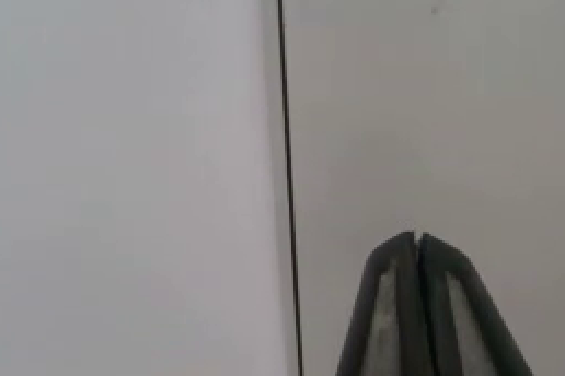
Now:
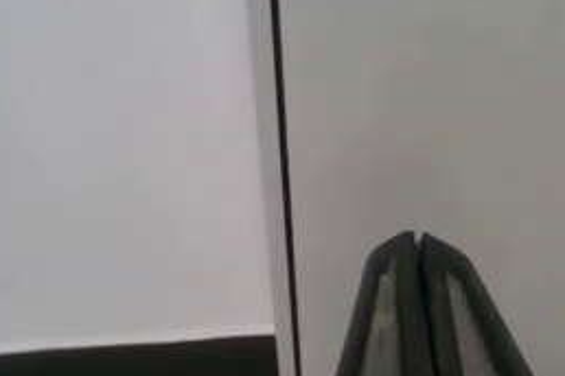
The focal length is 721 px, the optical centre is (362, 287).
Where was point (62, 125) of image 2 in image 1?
[136, 264]
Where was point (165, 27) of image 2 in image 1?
[215, 202]
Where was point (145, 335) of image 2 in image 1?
out of view
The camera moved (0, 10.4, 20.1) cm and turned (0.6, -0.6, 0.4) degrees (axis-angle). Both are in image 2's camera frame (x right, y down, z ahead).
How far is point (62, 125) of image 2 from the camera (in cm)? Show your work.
Match in image 1: (136, 264)
Lens distortion: small
Corrected for the turn = (136, 264) rotated by (-0.6, 0.6, -0.4) degrees = (144, 273)
Disparity in y = 273 − 125 = 148 px
Pixels from centre = 273 − 287 = -14 px
Depth = (focal length × move down − pixels from centre × move ahead) / disparity = (721 × 10.4 − (-14) × 20.1) / 148 = (7498.4 − (-281.4)) / 148 = 7779.8 / 148 = 52.6 cm
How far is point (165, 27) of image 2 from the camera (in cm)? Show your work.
Match in image 1: (215, 202)
Lens distortion: small
Corrected for the turn = (215, 202) rotated by (-0.6, 0.6, -0.4) degrees = (222, 211)
Disparity in y = 211 − 27 = 184 px
Pixels from centre = 211 − 287 = -76 px
Depth = (focal length × move down − pixels from centre × move ahead) / disparity = (721 × 10.4 − (-76) × 20.1) / 184 = (7498.4 − (-1527.6)) / 184 = 9026 / 184 = 49.1 cm
